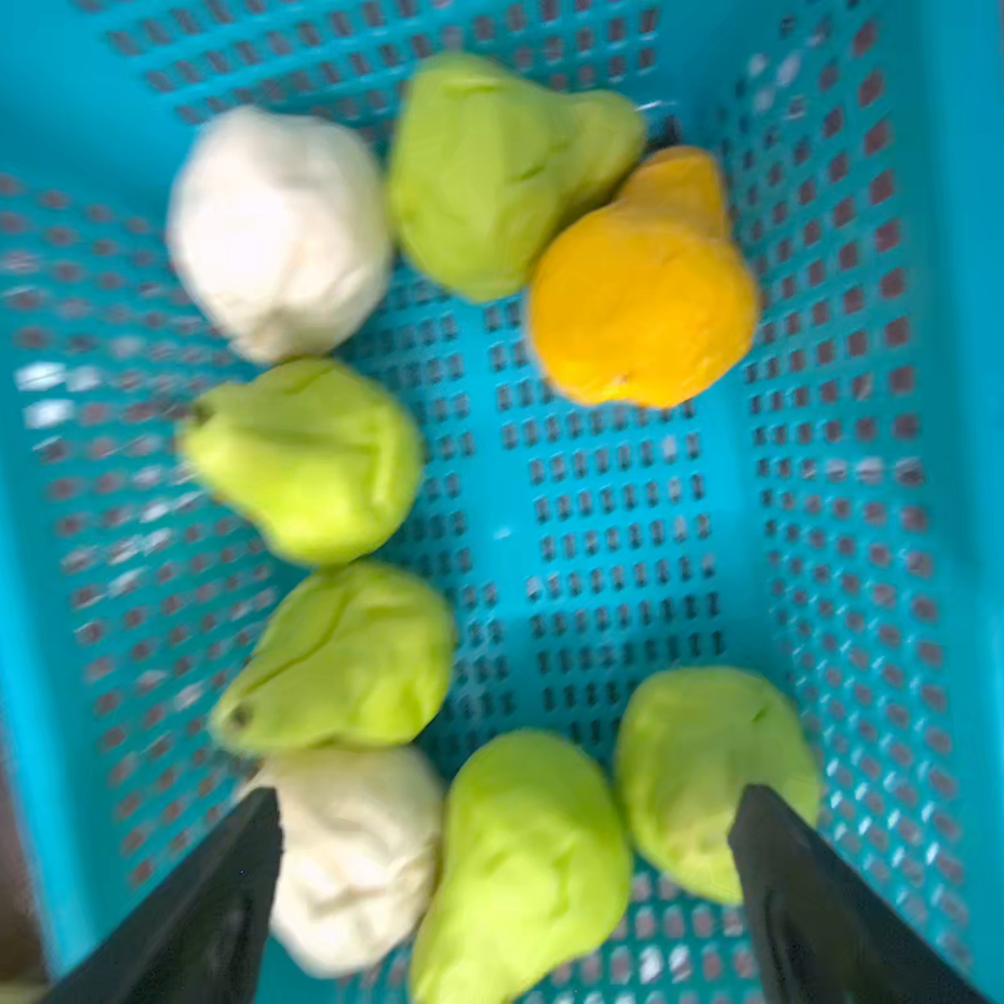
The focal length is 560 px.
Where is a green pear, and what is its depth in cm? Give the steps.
Pixel: (519, 868)
Edge pixels: (441, 859), (629, 901)
Span in the image = √((629 - 441)² + (901 - 859)²) = 193 px
Real span ≈ 6.4 cm
Distance = focal length × real span / span in the image = 560 × 6.4 / 193 = 18.6 cm
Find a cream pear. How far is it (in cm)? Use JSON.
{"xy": [351, 851], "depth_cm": 19.5}
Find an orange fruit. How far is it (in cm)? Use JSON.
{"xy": [640, 294], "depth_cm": 16.4}
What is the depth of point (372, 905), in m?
0.20
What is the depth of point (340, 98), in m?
0.20
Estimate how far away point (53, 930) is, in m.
0.16
